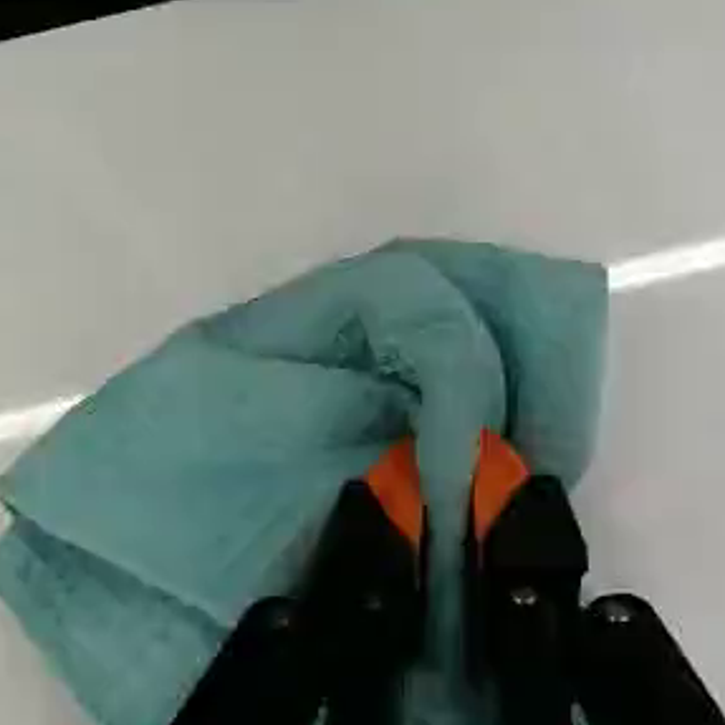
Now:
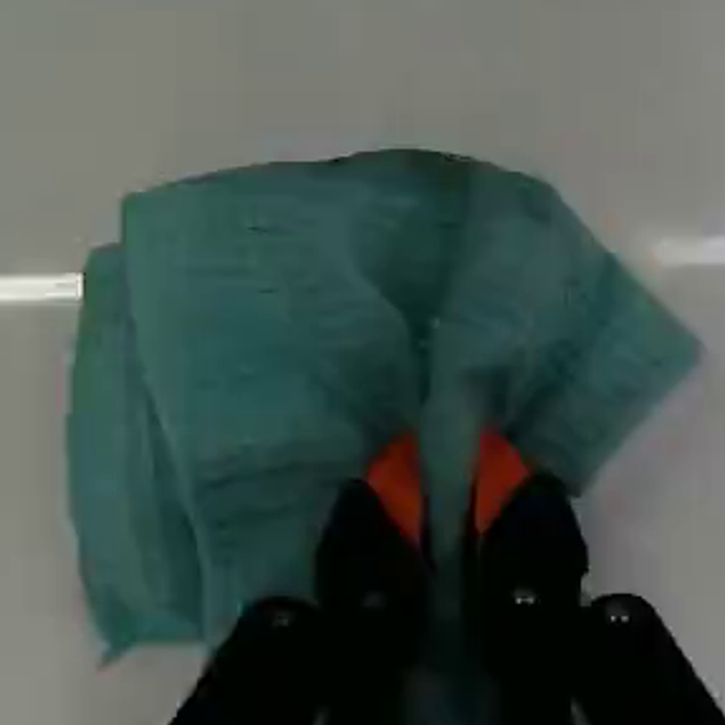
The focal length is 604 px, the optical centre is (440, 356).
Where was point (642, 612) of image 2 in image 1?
on the gripper
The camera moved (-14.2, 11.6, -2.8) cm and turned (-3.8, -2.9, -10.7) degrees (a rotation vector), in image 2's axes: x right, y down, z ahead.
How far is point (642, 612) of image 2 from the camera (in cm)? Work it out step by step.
In image 1: it moves with the camera, so can't triangulate
Depth by eye ~ 12.3 cm
